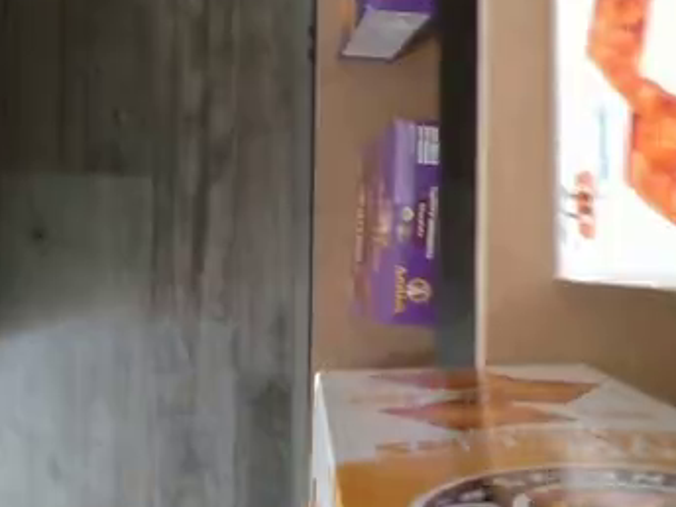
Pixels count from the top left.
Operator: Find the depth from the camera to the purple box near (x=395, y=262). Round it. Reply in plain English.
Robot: The depth is 78 cm.
